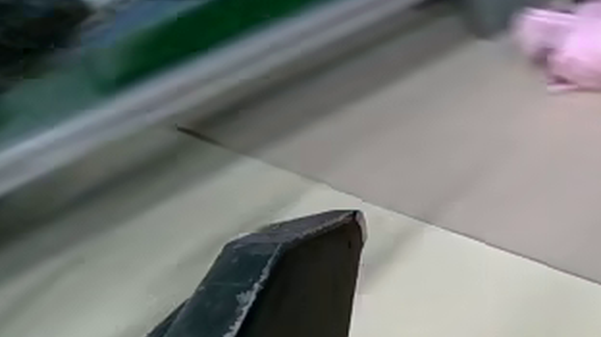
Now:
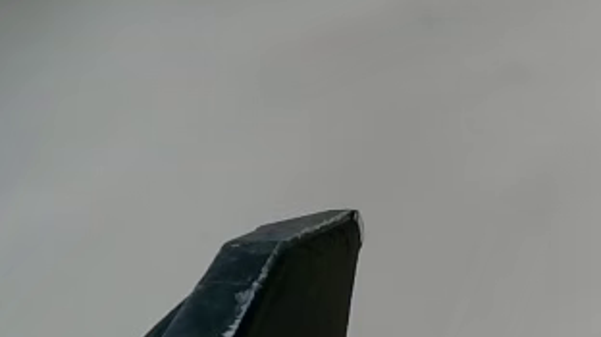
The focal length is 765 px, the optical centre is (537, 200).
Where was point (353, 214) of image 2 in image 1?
on the gripper
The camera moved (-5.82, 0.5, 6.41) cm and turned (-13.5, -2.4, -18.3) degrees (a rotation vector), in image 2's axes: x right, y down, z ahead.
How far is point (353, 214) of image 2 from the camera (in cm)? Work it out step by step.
In image 1: it moves with the camera, so can't triangulate
Depth: about 10.1 cm
